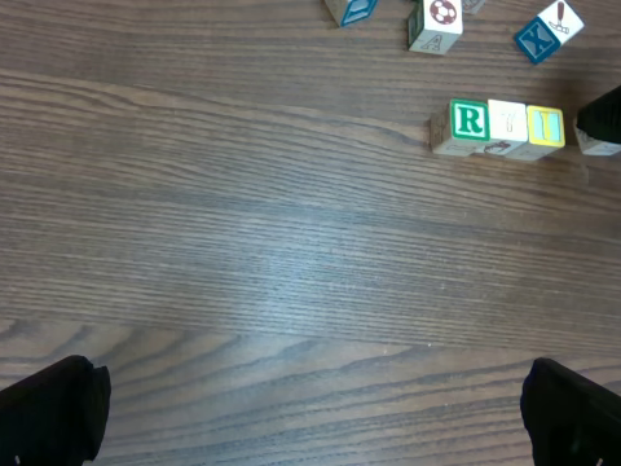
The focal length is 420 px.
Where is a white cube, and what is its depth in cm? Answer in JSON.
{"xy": [435, 20], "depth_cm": 30.6}
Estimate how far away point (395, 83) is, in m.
0.33
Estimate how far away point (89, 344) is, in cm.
25.6
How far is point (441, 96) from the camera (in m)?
0.33
